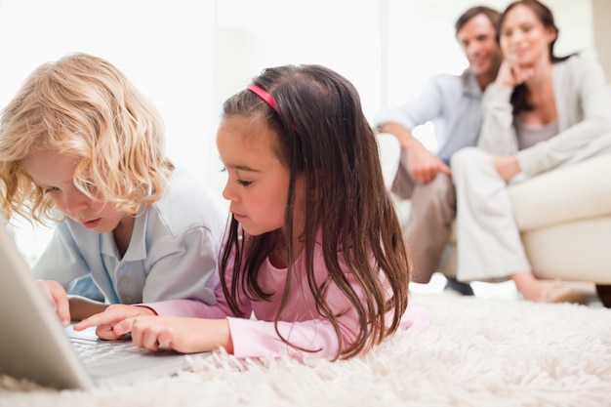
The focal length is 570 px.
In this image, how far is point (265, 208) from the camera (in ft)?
2.41

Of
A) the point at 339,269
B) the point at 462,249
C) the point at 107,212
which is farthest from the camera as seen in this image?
the point at 462,249

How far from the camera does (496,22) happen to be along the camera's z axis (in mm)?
2281

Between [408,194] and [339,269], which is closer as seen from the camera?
[339,269]

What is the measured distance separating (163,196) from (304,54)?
2.00 meters

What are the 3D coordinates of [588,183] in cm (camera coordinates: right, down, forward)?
(72, -5, 145)

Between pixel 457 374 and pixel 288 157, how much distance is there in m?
0.32

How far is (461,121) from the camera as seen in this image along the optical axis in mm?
2199

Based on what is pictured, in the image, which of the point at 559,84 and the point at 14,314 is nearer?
the point at 14,314

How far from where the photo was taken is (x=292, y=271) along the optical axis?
74 centimetres

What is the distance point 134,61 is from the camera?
2230 mm

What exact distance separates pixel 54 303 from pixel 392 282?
449 millimetres

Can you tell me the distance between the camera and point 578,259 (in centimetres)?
151

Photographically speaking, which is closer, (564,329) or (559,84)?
(564,329)

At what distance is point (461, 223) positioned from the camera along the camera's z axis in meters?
1.78

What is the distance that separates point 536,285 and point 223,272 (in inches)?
40.8

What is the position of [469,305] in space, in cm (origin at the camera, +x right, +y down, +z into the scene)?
(39, 24, 135)

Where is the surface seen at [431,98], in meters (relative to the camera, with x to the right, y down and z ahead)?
(0.49, -0.40, 2.20)

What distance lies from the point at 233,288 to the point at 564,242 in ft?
3.55

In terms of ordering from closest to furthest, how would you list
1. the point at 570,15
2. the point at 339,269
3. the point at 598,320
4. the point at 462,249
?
the point at 339,269 < the point at 598,320 < the point at 462,249 < the point at 570,15

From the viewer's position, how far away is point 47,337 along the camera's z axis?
1.55 ft

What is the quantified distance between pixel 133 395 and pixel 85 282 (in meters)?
0.77

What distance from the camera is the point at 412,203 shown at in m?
1.93
